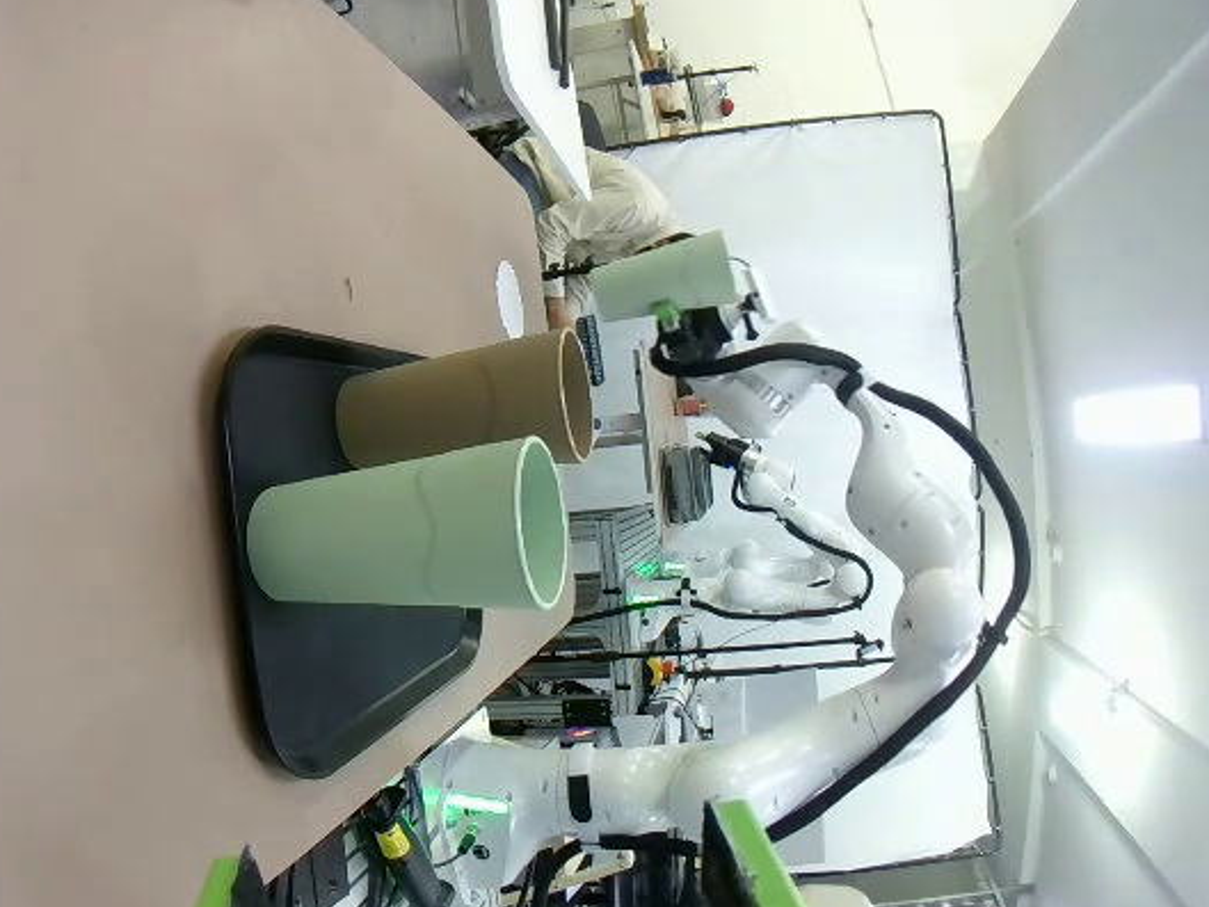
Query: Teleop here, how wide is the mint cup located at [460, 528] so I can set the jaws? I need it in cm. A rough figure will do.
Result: around 7 cm
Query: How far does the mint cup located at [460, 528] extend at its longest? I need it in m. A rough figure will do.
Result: around 0.17 m
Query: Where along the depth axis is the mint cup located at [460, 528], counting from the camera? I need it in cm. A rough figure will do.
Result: around 38 cm
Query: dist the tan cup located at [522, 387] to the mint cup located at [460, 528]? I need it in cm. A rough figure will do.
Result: around 13 cm
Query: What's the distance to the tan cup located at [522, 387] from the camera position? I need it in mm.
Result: around 484 mm
